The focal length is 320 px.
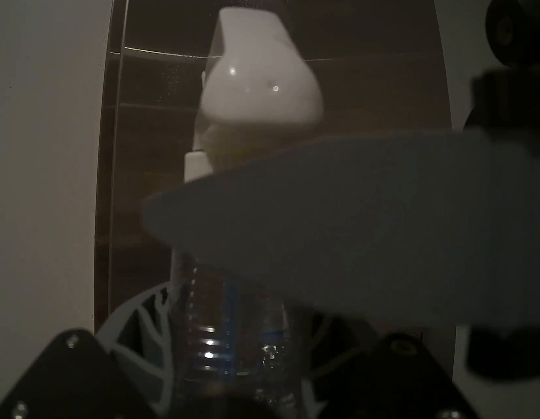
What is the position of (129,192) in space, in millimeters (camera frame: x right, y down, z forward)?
(-96, -11, 209)

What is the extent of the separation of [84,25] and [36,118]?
3.30 inches

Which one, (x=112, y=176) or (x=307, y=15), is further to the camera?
(x=307, y=15)

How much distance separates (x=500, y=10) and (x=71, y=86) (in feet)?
0.848

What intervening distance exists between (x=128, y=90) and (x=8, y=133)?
9.8cm

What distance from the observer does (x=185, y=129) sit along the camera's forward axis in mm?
222

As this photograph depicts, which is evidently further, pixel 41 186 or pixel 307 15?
pixel 307 15

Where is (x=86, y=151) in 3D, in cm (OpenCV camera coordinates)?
(-13.2, -4.1, 21.3)

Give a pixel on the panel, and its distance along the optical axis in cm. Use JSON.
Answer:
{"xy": [342, 5], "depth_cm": 27.0}

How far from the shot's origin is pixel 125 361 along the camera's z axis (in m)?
0.076

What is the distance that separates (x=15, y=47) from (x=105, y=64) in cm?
8.2

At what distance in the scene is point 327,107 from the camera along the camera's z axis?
26.0cm

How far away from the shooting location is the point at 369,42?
27.7 cm

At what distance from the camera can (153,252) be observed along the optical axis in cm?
21.2

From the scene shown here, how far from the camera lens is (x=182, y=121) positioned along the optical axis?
0.726ft

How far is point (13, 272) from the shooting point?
0.642ft

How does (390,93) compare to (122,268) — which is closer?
(122,268)

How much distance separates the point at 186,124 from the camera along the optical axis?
222mm
